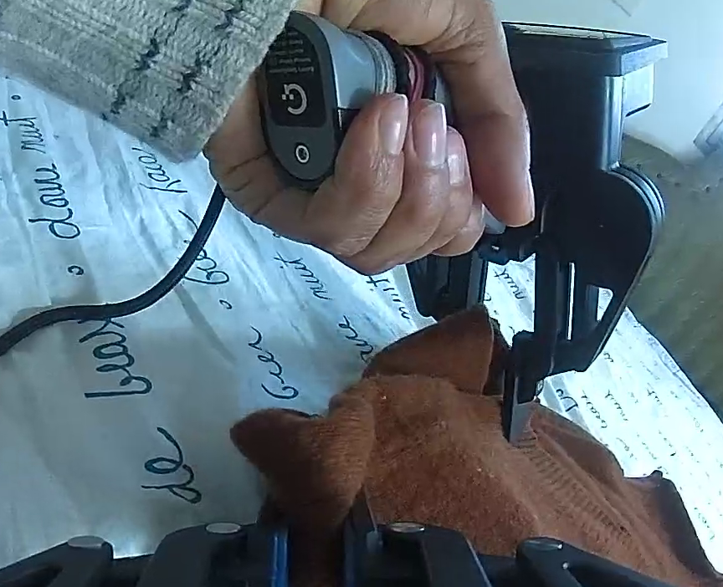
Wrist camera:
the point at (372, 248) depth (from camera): 6.6 in
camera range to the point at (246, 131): 5.8 in
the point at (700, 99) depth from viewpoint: 44.1 in
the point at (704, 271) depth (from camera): 47.3 in
